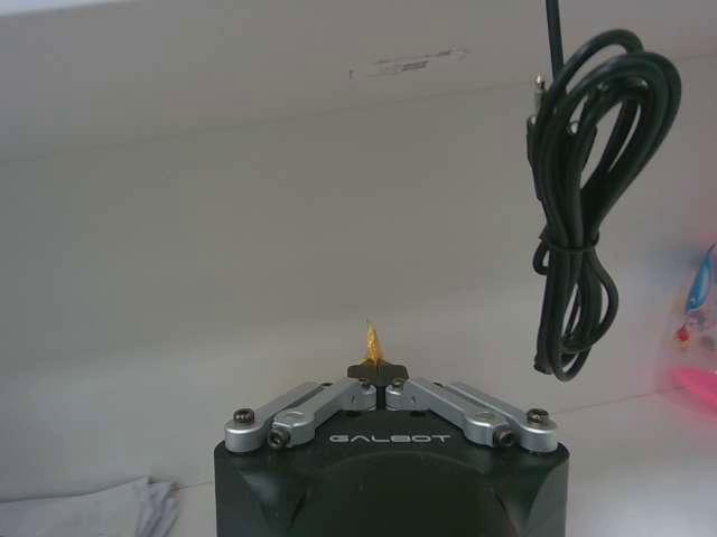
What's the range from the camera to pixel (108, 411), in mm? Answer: 407 millimeters.
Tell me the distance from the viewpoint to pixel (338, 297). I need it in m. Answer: 0.407 meters.
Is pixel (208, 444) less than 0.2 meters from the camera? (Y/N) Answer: N.
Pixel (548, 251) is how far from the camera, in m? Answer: 0.163 meters.
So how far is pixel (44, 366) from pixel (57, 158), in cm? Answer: 18.7 centimeters.
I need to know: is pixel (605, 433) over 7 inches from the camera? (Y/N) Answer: Y.
